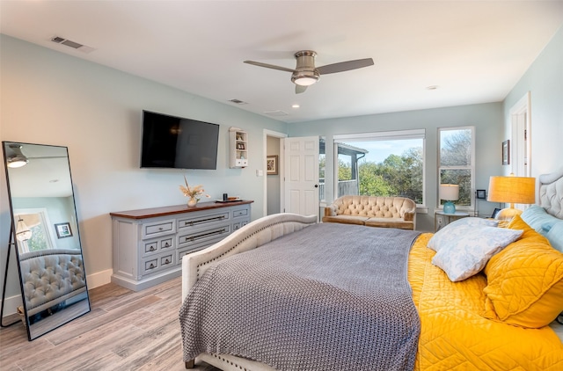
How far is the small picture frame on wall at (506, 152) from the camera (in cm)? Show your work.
Edge pixels: (505, 140), (505, 165)
Actual span ≈ 38.6 cm
Apparent span = 165 - 140 = 25 px
Focal length ≈ 280 px
Distance = focal length * actual span / apparent span = 280 * 38.6 / 25 = 432.3 cm
